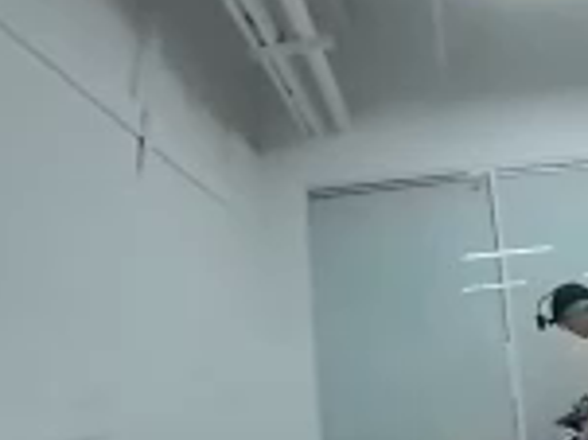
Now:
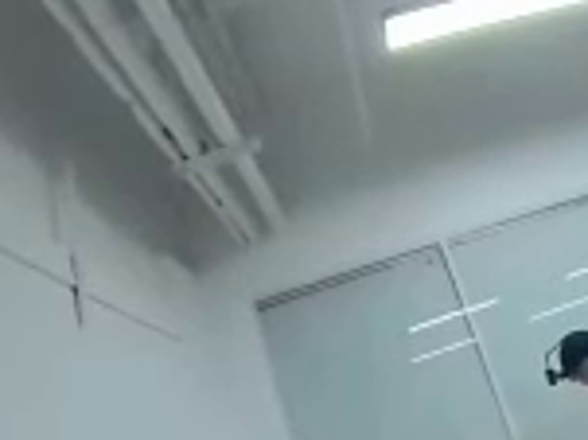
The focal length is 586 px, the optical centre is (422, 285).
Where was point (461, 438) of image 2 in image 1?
[464, 355]
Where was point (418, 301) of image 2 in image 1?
[463, 226]
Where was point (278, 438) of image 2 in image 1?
[299, 317]
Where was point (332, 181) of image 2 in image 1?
[400, 93]
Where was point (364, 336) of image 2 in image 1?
[397, 243]
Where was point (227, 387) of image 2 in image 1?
[264, 263]
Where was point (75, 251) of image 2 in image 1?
[147, 109]
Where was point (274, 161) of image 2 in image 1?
[345, 63]
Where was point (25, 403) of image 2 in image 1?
[75, 222]
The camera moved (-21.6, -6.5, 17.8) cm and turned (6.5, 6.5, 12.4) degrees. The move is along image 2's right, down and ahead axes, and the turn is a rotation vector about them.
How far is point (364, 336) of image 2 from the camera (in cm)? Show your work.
Same point in image 1: (397, 243)
Lens distortion: small
Corrected for the turn = (397, 243) rotated by (-6.5, -6.5, -12.4) degrees = (329, 323)
Parallax in x = 329 - 364 = -35 px
Pixels from centre = 329 - 422 = -93 px
Depth = (focal length * move right - pixels from centre * move ahead) / parallax = (586 * (-21.6) - (-93) * 17.8) / (-35) = (-12657.6 - (-1655.4)) / (-35) = -11002.2 / (-35) = 314.3 cm
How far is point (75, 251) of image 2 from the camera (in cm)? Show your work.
Same point in image 1: (147, 109)
Lens distortion: too large to triangulate
Estimated depth ~ 188.2 cm
